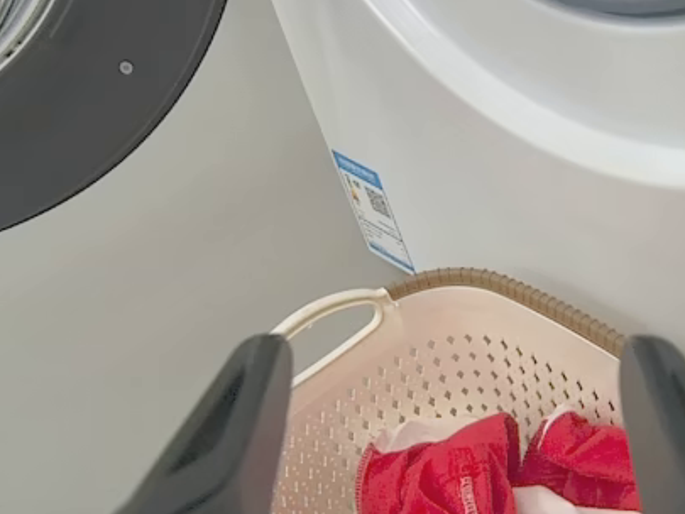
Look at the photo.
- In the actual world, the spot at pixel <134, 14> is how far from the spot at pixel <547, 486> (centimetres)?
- Approx. 37.6 centimeters.
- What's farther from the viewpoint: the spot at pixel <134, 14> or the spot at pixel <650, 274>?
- The spot at pixel <134, 14>.
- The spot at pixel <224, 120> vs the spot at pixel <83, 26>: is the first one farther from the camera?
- Yep.
